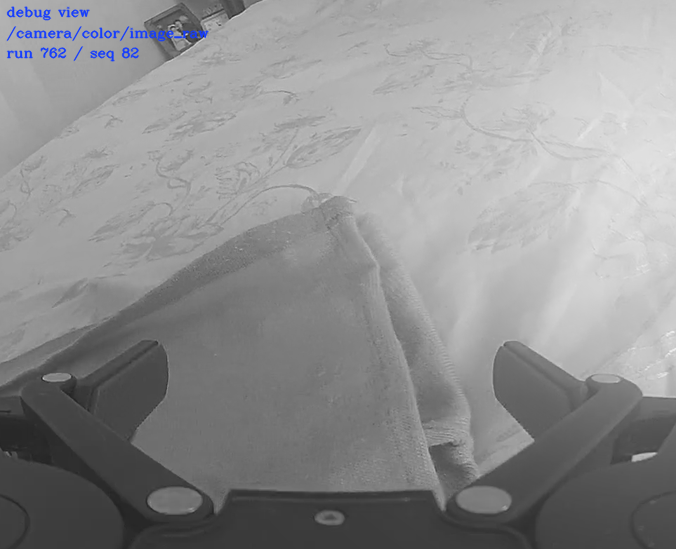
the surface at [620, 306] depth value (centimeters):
18
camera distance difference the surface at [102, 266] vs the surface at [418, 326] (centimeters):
16
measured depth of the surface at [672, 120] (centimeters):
26
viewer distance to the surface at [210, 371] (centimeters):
23
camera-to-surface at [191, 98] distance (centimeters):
66
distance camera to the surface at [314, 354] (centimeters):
22
